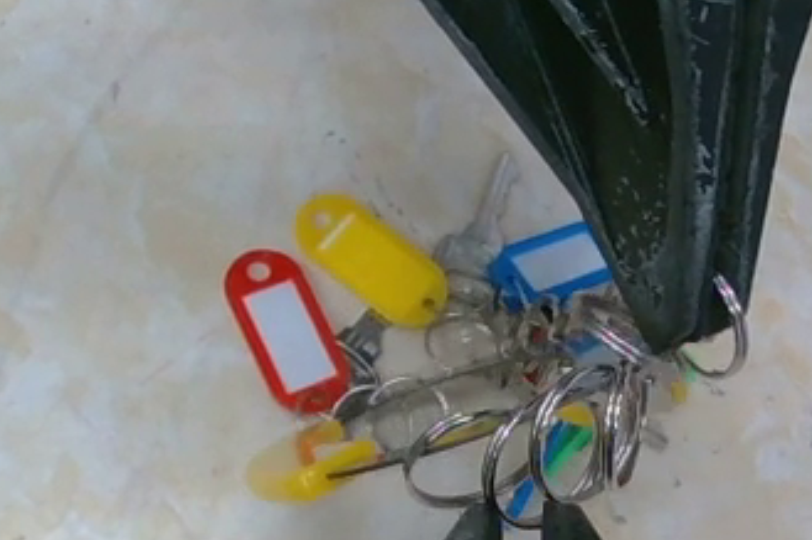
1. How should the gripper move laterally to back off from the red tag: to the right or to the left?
right
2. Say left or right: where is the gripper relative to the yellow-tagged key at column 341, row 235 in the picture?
right
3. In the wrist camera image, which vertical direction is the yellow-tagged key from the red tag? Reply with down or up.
up
